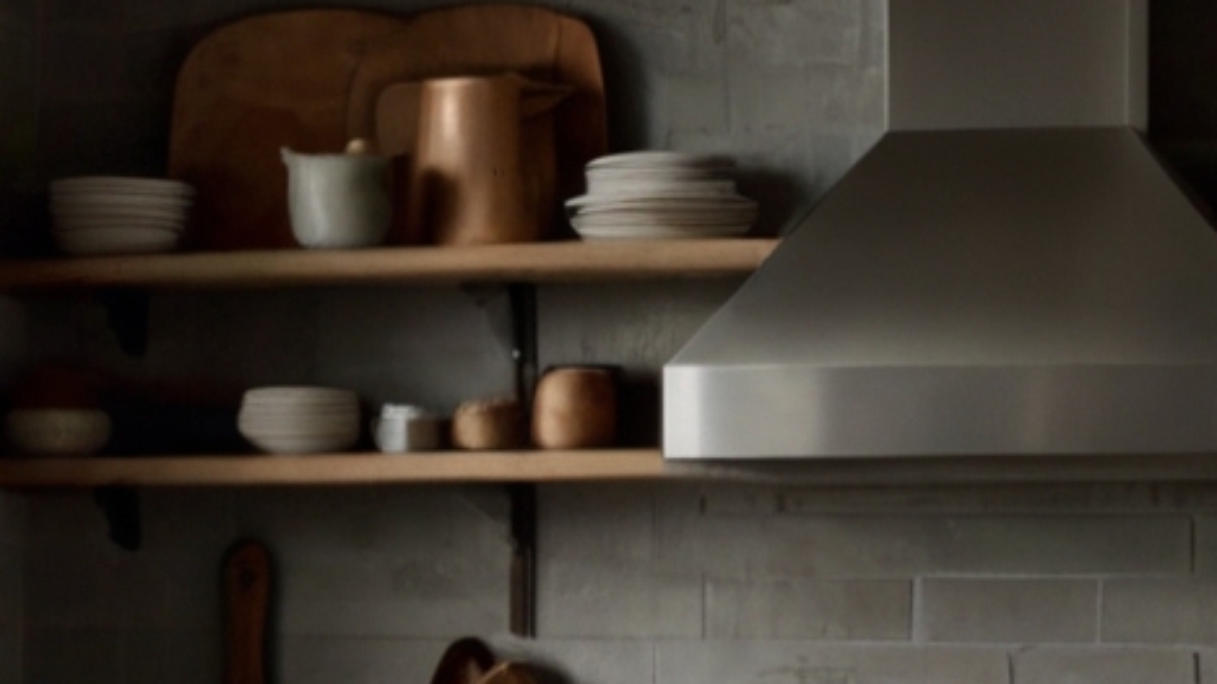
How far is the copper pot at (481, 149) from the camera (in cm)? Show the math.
Endpoints: (491, 74), (491, 244)
Real span ~ 23.3 cm
Apparent span = 244 - 74 = 170 px
Focal length ~ 3640 px
Distance = focal length * real span / apparent span = 3640 * 23.3 / 170 = 498.9 cm
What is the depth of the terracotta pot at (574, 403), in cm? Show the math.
Endpoints: (531, 407), (618, 407)
Real span ~ 11.6 cm
Apparent span = 618 - 531 = 87 px
Distance = focal length * real span / apparent span = 3640 * 11.6 / 87 = 485.3 cm
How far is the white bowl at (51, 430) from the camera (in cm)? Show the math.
Endpoints: (4, 430), (111, 430)
Real span ~ 15.1 cm
Apparent span = 111 - 4 = 107 px
Distance = focal length * real span / apparent span = 3640 * 15.1 / 107 = 513.7 cm
